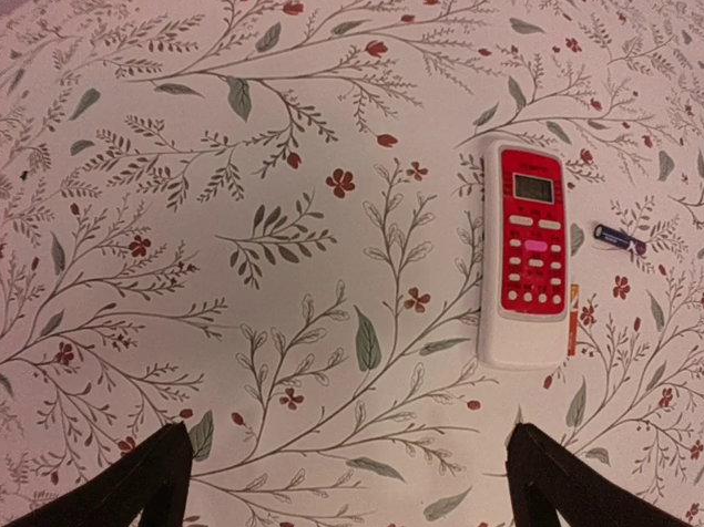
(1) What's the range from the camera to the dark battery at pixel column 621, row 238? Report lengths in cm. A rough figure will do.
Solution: 21 cm
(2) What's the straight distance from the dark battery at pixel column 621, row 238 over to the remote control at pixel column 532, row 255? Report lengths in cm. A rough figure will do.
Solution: 8 cm
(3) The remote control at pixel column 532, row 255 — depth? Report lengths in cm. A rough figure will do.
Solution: 19 cm
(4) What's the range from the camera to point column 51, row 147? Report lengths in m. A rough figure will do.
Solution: 0.21 m
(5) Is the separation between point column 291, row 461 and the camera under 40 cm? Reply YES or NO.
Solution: YES
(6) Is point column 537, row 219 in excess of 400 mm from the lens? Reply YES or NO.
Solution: NO
